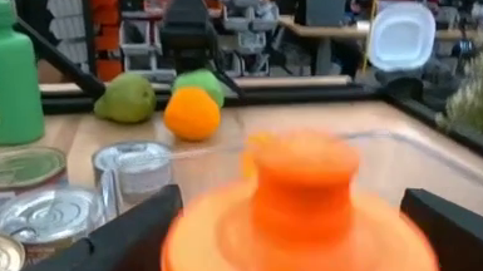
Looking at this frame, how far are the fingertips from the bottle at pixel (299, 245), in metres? 0.042
